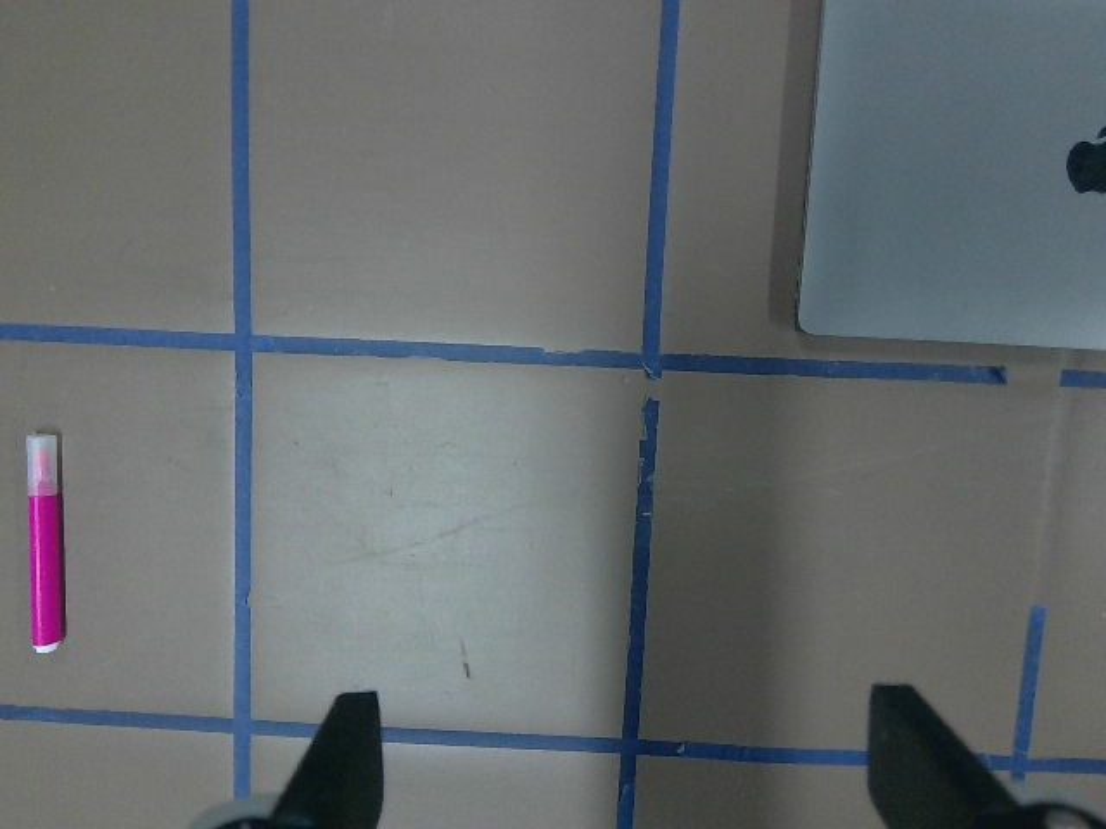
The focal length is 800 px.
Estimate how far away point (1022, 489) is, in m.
0.473
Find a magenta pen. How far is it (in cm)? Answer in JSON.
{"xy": [44, 499], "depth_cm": 47.6}
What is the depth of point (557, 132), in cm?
45.3
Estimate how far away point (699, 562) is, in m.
0.483
